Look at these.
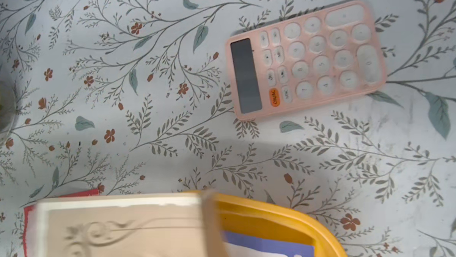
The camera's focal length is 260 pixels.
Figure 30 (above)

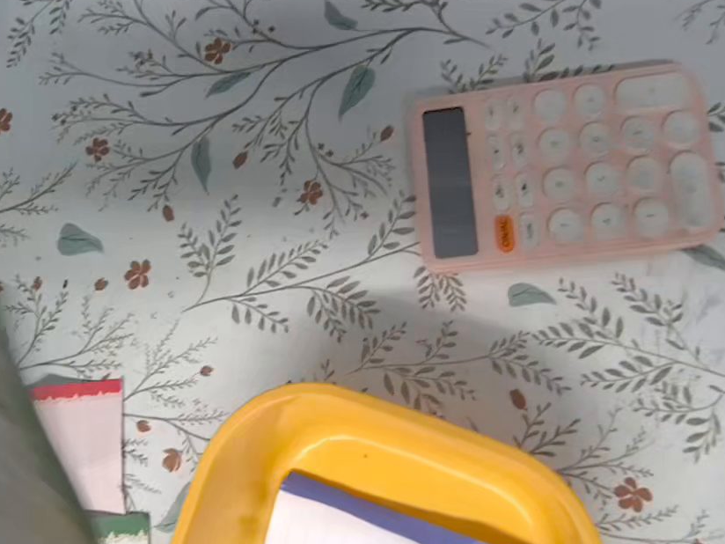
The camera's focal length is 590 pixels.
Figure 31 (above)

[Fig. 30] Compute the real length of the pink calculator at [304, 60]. 143 millimeters.
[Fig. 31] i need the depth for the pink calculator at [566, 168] 286 millimeters.
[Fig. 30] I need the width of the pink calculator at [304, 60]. 88 millimeters.
